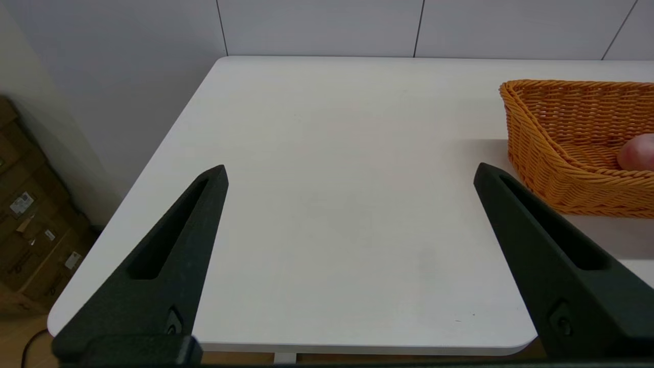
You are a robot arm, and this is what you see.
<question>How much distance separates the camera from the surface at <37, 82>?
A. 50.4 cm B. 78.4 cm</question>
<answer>B</answer>
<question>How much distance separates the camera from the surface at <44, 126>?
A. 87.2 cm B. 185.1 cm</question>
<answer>A</answer>
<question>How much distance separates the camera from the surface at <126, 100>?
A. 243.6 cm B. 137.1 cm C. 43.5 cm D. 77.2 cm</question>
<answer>D</answer>
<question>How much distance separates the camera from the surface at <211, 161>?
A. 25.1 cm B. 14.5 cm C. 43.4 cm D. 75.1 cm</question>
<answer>C</answer>
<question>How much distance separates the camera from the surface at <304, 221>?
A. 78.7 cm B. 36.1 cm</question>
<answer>B</answer>
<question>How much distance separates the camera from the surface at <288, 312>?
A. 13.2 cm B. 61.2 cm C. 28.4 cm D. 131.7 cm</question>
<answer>C</answer>
